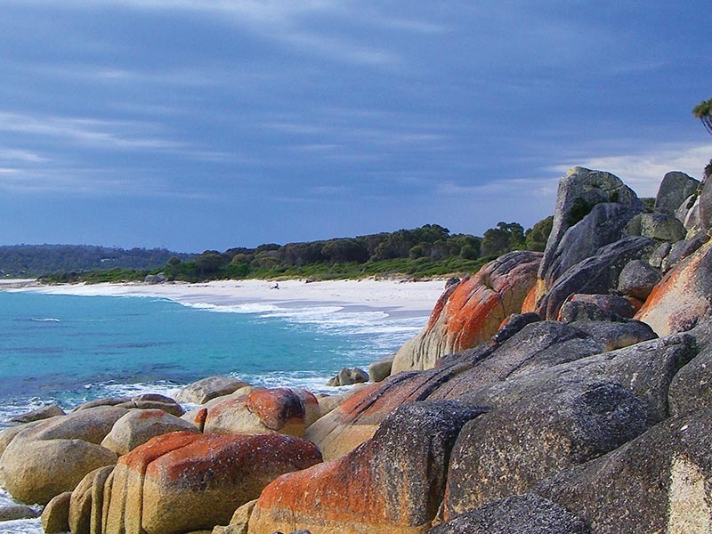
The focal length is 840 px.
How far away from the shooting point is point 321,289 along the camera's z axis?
62.9 meters

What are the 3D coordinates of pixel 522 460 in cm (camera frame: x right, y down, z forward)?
(113, 131, 570)

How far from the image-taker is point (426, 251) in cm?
7875

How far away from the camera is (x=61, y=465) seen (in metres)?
11.1

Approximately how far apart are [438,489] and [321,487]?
4.08 ft

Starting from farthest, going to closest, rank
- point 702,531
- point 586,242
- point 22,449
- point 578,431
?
point 586,242 > point 22,449 > point 578,431 > point 702,531

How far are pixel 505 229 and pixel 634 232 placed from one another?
168 feet

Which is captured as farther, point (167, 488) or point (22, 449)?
point (22, 449)

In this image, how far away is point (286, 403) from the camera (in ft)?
38.4

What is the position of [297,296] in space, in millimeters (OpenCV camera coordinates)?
(-4210, 2153, 60594)

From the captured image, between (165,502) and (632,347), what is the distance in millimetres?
4823

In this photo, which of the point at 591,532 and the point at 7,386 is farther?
the point at 7,386

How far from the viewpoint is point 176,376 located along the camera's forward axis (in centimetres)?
2570

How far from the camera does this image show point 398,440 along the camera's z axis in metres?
6.30

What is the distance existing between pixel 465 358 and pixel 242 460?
3172 mm

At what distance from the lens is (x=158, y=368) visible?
90.9ft

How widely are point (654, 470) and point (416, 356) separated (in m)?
14.3

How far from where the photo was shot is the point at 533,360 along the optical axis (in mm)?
9094

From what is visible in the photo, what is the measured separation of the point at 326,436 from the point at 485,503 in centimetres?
522

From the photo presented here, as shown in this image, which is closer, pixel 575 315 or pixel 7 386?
pixel 575 315

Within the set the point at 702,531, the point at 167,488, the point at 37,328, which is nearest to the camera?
the point at 702,531

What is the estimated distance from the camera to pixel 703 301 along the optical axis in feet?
43.3

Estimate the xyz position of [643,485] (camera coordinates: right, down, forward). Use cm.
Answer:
(157, 120, 459)
